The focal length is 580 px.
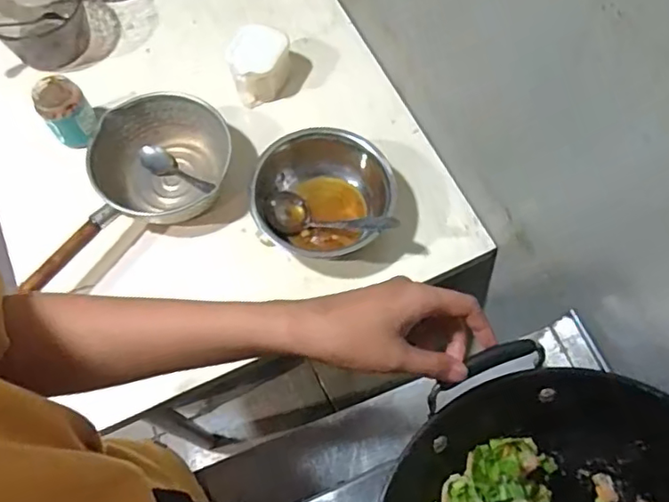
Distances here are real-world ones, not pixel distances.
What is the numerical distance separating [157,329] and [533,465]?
323mm

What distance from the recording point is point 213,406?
1.425 meters

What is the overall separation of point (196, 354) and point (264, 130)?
0.568 m

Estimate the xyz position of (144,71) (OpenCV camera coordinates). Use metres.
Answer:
(-0.305, -0.287, 0.928)

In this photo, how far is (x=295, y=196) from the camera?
0.794 metres

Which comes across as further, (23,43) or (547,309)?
(23,43)

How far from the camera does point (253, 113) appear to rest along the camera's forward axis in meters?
0.889

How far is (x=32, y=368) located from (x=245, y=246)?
0.424 m

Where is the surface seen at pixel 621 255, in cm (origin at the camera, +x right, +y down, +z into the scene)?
(28.4, 0.5, 57.3)

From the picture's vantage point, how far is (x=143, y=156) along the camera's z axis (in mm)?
825

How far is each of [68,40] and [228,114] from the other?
286mm

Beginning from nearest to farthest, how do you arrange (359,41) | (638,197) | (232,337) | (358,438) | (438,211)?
(232,337), (638,197), (358,438), (438,211), (359,41)

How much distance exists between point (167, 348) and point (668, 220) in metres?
0.430

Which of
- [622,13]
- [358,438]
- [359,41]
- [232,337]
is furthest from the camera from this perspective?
[359,41]

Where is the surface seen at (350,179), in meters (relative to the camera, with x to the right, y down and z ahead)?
(0.021, -0.097, 0.783)

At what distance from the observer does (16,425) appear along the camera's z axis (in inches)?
12.24

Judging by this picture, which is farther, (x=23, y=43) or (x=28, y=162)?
(x=28, y=162)

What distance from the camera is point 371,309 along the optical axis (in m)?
0.389

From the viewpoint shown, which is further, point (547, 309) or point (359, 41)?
point (359, 41)

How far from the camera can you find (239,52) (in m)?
0.822

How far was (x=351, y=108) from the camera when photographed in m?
0.888

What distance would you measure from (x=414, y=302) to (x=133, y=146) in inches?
22.71

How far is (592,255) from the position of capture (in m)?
0.613
